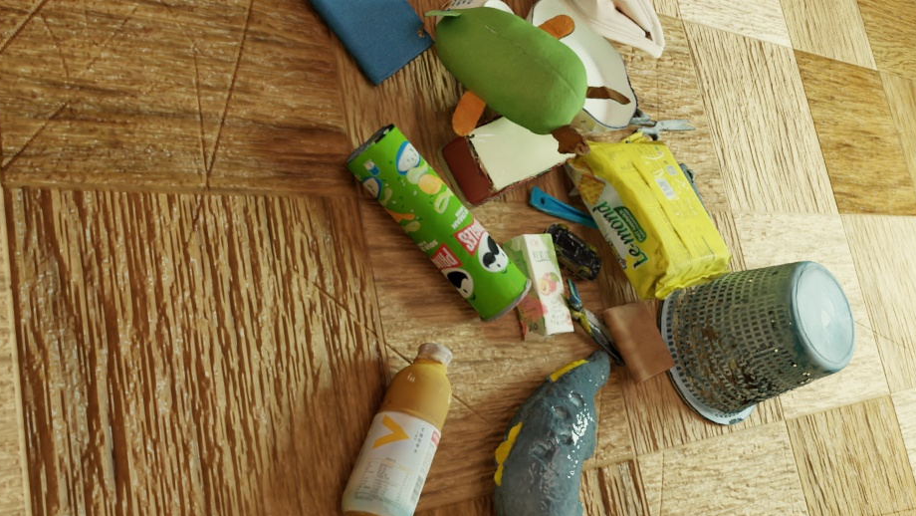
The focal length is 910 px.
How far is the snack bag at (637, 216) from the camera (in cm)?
119.5
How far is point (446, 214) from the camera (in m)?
0.962
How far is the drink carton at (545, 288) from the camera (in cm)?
108.5
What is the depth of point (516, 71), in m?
1.014
